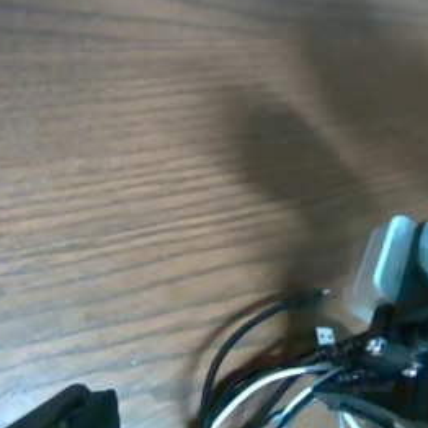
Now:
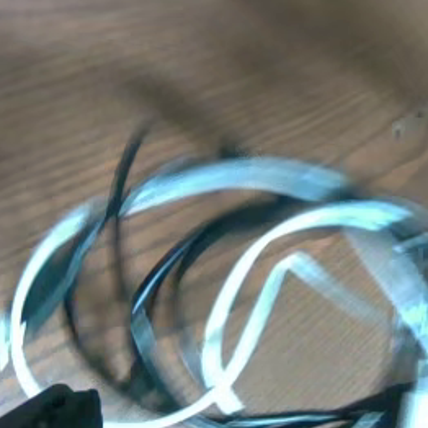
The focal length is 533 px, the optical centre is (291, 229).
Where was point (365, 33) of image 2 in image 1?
out of view
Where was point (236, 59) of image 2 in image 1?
[360, 105]
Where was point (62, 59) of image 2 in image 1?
[216, 72]
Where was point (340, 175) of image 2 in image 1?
out of view
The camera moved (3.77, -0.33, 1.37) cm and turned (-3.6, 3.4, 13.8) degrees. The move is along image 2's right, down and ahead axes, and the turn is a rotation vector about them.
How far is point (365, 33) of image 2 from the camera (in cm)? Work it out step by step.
In image 1: out of view, so can't triangulate
Depth ≈ 43.8 cm
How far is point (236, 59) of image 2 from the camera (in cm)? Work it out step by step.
In image 1: (360, 105)
Lens distortion: small
Corrected for the turn = (360, 105) rotated by (3.6, -3.4, -13.8) degrees = (293, 61)
Disparity in x = 293 − 236 = 57 px
Pixels from centre = 293 − 291 = 2 px
Depth = (focal length × move right − pixels from centre × move ahead) / disparity = (533 × 3.77 − 2 × 1.37) / 57 = (2009.41 − 2.74) / 57 = 2006.67 / 57 = 35.2 cm
